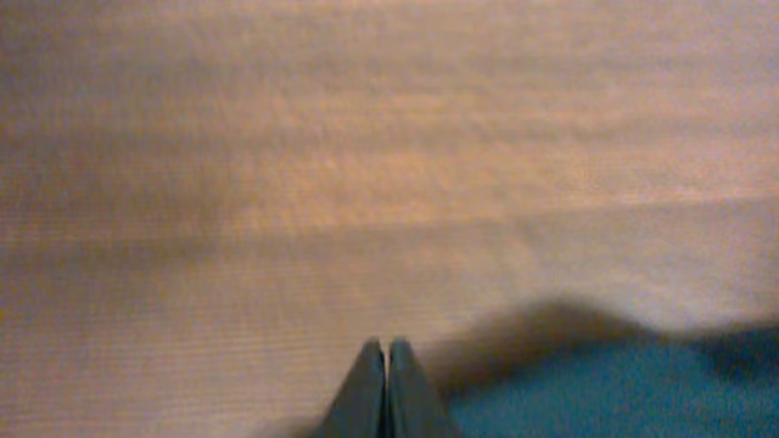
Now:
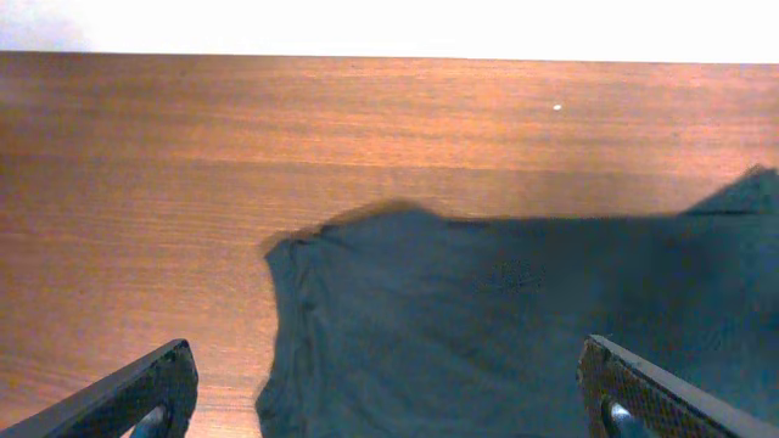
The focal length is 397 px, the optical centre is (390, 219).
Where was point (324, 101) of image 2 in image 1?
[327, 68]
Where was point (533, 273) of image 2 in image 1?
out of view
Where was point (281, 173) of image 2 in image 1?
[248, 262]
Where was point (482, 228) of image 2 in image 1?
[757, 343]
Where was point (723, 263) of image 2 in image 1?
out of view
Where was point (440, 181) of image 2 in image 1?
[636, 239]
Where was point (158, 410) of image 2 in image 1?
on the gripper
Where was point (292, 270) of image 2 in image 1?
out of view
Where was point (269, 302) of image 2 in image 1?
out of view
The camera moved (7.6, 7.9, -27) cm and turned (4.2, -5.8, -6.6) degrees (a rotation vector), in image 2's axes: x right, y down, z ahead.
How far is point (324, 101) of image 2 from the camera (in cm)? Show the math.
Same point in image 1: (327, 68)
Lens distortion: small
Without the rotation = (327, 68) rotated by (-4.2, 5.8, 6.6) degrees = (384, 98)
Disparity in x = 384 - 324 = 60 px
Pixels from centre = 384 - 390 = -6 px
Depth = (focal length * move right - pixels from centre * move ahead) / disparity = (397 * 7.6 - (-6) * (-27)) / 60 = (3017.2 - 162) / 60 = 2855.2 / 60 = 47.6 cm
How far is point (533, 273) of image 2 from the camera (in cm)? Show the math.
Same point in image 1: out of view, so can't triangulate
Depth ~ 41.0 cm
